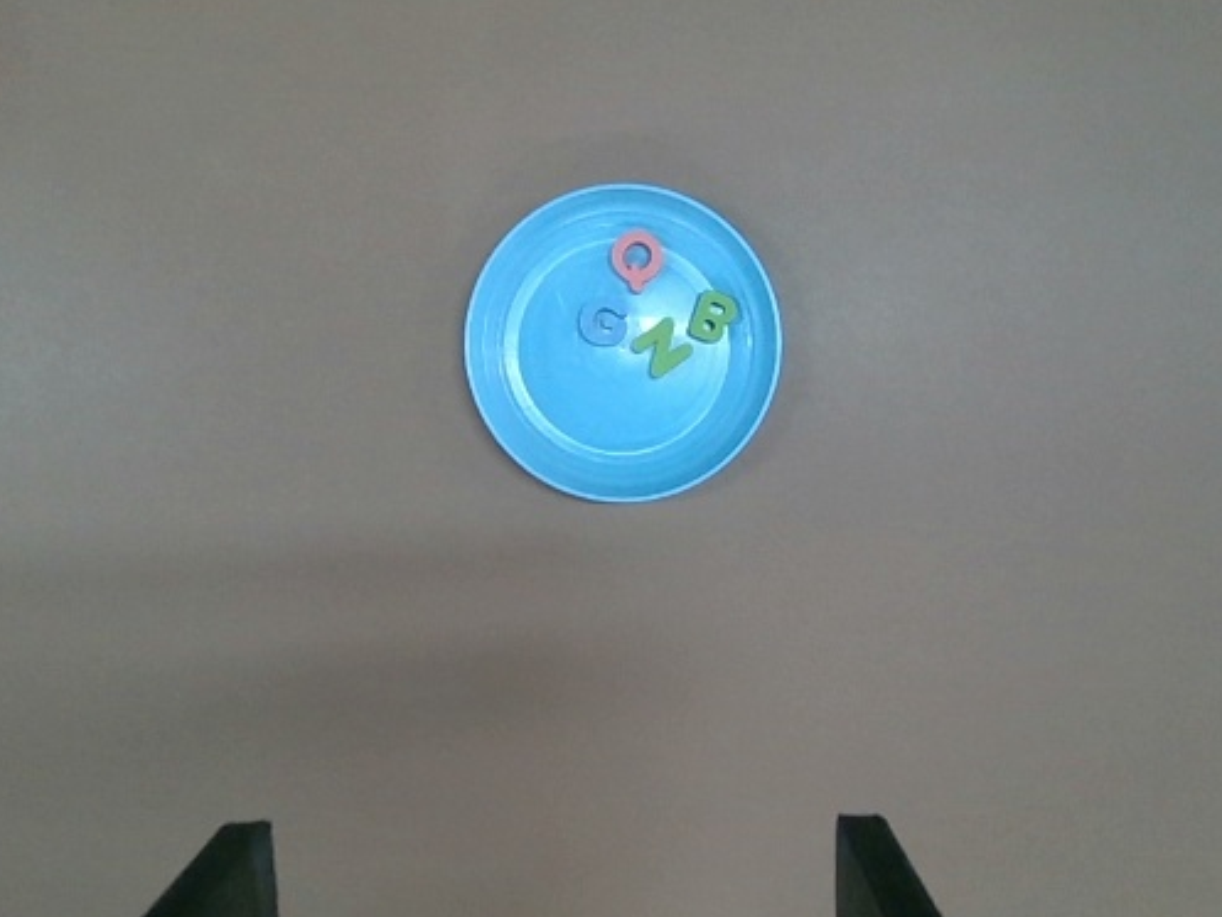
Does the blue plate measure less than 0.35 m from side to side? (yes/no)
yes
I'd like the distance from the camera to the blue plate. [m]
0.612 m
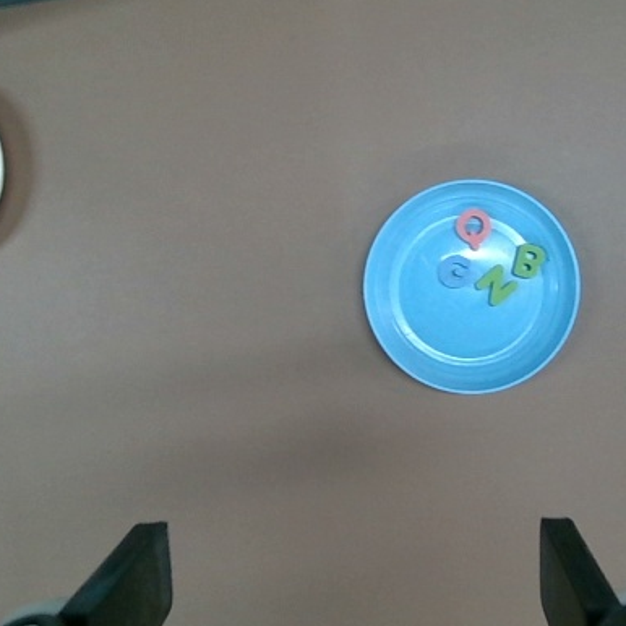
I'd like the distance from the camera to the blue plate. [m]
0.600 m
